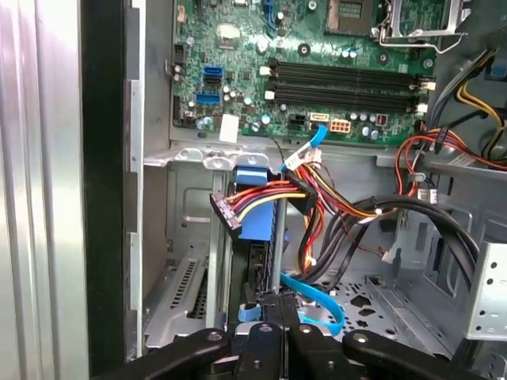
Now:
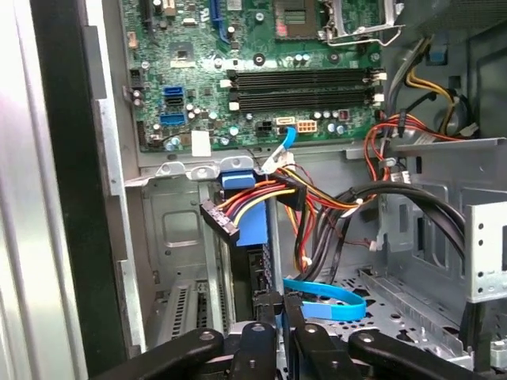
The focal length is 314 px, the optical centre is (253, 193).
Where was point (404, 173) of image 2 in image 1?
[432, 191]
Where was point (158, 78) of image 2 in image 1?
[201, 56]
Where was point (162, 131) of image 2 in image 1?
[197, 108]
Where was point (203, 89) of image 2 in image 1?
[242, 73]
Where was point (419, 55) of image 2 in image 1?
[476, 69]
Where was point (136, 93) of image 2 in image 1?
[177, 69]
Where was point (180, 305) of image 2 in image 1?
[185, 278]
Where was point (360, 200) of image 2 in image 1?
[379, 211]
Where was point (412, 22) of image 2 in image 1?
[476, 31]
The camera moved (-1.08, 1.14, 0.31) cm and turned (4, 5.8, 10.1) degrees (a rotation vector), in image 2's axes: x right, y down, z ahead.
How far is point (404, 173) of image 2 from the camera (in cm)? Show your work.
Match in image 1: (432, 191)
Lens distortion: small
With the camera's turn undone = (432, 191) rotated by (-4, -5.8, -10.1) degrees = (391, 185)
Shift in x = 391 - 404 = -13 px
Pixels from centre = 391 - 253 = 138 px
Depth = (focal length * move right - pixels from centre * move ahead) / shift = (314 * (-1.08) - 138 * 0.31) / (-13) = (-339.12 - 42.78) / (-13) = -381.9 / (-13) = 29.4 cm
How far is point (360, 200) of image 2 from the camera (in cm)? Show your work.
Match in image 1: (379, 211)
Lens distortion: small
With the camera's turn undone = (379, 211) rotated by (-4, -5.8, -10.1) degrees = (347, 213)
Shift in x = 347 - 360 = -13 px
Pixels from centre = 347 - 253 = 94 px
Depth = (focal length * move right - pixels from centre * move ahead) / shift = (314 * (-1.08) - 94 * 0.31) / (-13) = (-339.12 - 29.14) / (-13) = -368.26 / (-13) = 28.3 cm
